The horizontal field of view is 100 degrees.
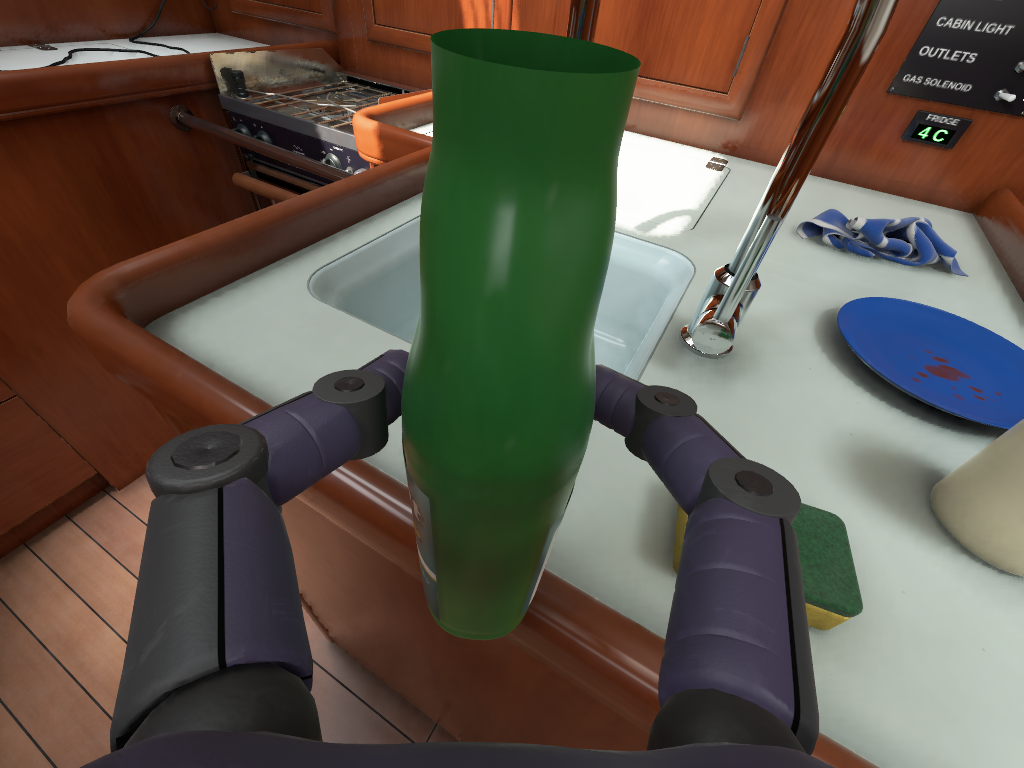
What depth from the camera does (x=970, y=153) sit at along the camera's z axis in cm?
75.5

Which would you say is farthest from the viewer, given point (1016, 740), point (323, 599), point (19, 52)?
point (19, 52)

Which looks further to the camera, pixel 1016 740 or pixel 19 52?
pixel 19 52

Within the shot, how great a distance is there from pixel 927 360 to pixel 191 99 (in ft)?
4.732

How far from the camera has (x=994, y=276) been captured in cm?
61.8

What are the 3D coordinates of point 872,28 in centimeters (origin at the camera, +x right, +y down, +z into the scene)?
(21.9, -21.6, 26.4)

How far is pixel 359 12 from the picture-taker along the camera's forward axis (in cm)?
114.9

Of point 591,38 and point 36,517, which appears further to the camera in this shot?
point 36,517

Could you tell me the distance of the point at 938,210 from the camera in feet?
2.609

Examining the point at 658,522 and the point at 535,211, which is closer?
the point at 535,211

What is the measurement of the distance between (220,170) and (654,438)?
4.587ft

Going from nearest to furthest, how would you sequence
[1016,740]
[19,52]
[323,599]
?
[1016,740], [323,599], [19,52]

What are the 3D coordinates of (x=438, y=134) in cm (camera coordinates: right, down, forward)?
(-1.2, -4.2, 7.3)

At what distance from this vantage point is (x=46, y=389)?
3.235 ft

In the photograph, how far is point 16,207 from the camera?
831 mm

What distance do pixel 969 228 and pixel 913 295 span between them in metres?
0.359

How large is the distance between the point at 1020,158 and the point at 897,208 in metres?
0.179

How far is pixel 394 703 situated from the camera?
0.938 metres

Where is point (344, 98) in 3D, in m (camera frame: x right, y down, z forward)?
(-0.461, -0.785, 1.193)

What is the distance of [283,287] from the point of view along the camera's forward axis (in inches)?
17.94

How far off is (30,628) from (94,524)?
0.824 ft

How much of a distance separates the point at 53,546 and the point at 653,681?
5.121ft

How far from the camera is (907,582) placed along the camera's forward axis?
283mm
